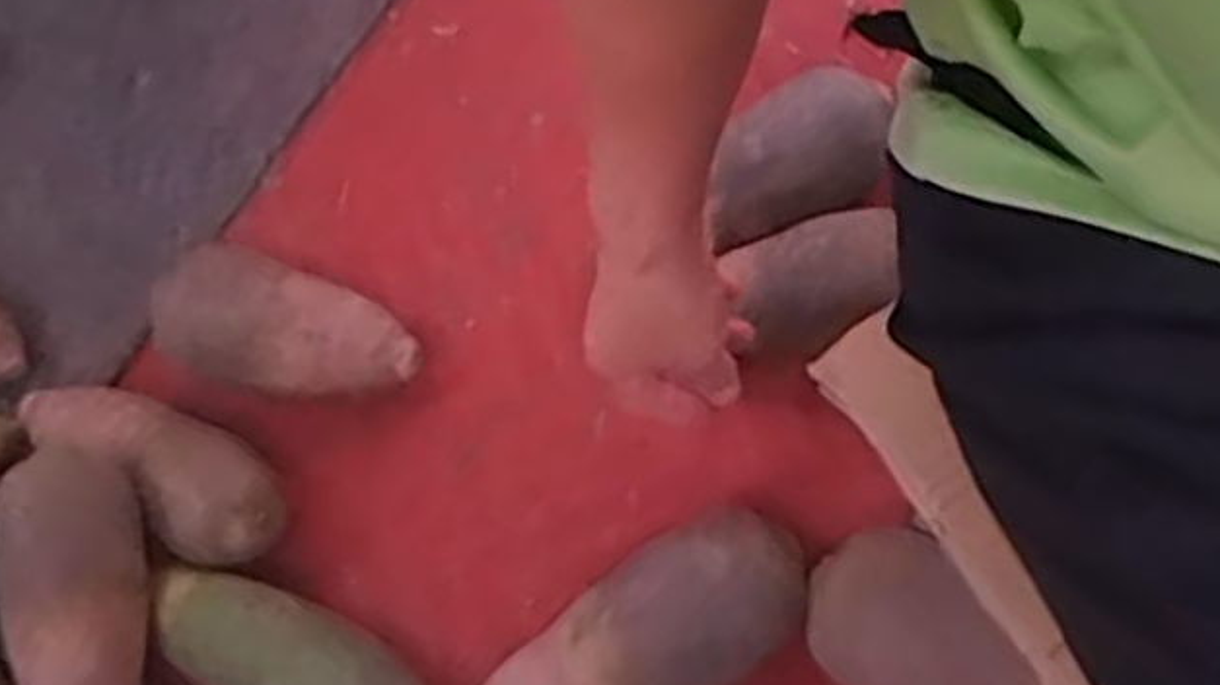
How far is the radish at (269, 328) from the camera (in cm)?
72.1
